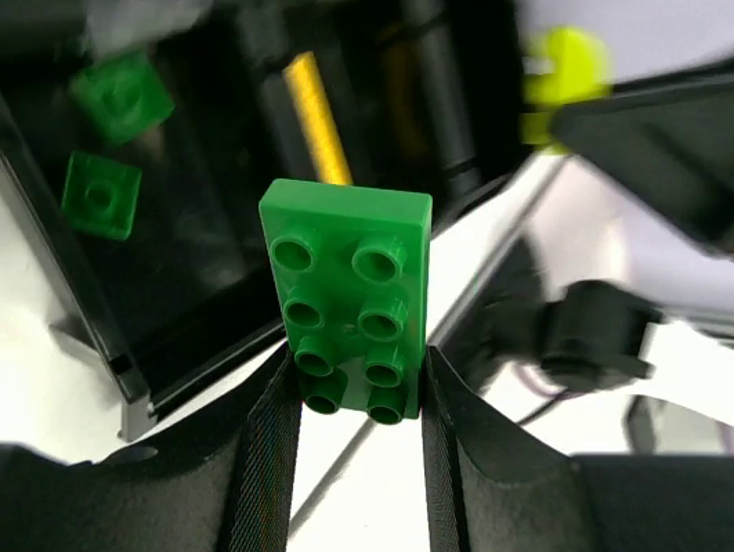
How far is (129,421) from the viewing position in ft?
0.780

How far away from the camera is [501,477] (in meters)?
0.060

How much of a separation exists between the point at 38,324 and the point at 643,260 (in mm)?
711

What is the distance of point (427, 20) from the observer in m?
0.318

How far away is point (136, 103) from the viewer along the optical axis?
0.857 ft

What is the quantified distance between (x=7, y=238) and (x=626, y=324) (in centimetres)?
40.1

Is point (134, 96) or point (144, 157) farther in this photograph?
point (144, 157)

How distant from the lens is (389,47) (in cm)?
34.2

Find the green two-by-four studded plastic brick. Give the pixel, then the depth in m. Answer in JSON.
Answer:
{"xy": [346, 291], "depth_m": 0.111}

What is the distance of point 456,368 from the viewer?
1.591ft

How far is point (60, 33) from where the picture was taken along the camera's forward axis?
18.8 centimetres

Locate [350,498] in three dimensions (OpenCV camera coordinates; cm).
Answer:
(-1.3, 17.2, 41.3)

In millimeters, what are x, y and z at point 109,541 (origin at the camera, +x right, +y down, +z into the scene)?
(-24, 25, 50)

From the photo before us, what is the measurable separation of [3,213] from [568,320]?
0.376 m

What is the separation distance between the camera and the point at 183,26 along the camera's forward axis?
221 millimetres

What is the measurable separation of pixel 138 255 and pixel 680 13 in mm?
525

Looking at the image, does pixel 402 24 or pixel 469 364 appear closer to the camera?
pixel 402 24

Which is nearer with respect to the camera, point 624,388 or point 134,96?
point 134,96
